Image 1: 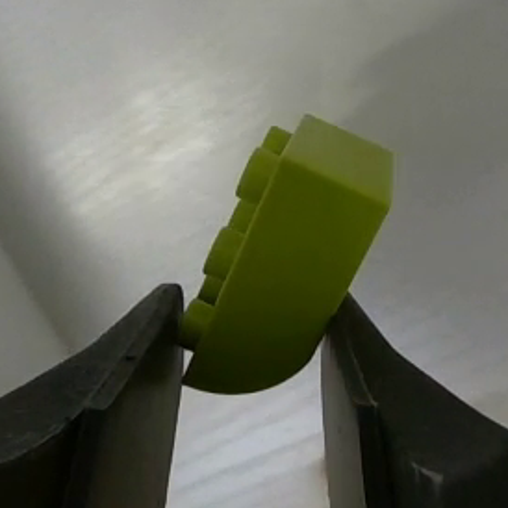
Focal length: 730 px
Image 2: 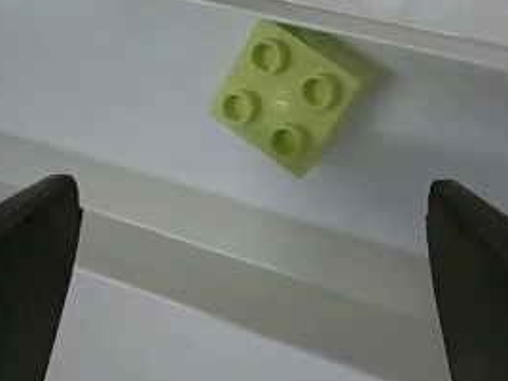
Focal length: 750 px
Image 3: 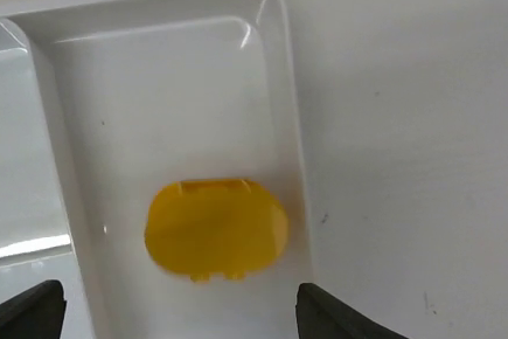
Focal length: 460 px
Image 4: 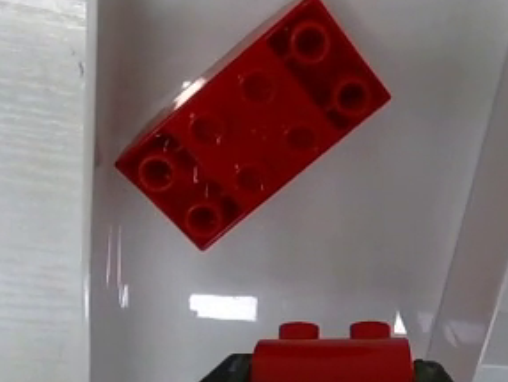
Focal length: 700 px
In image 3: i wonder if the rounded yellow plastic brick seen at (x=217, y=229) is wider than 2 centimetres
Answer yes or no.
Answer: Yes.
